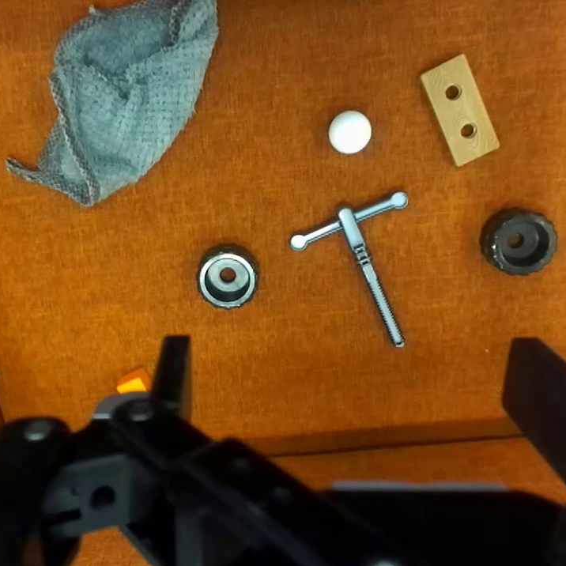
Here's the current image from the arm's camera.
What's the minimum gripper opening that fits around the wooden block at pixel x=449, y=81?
Measured across, the wooden block at pixel x=449, y=81 comes to 0.041m.

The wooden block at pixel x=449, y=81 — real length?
The longest side of the wooden block at pixel x=449, y=81 is approximately 0.087m.

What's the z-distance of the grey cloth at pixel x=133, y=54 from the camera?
The grey cloth at pixel x=133, y=54 lies at roughly 0.507m from the camera.

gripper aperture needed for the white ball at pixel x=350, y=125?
The width of the white ball at pixel x=350, y=125 is 0.036m.

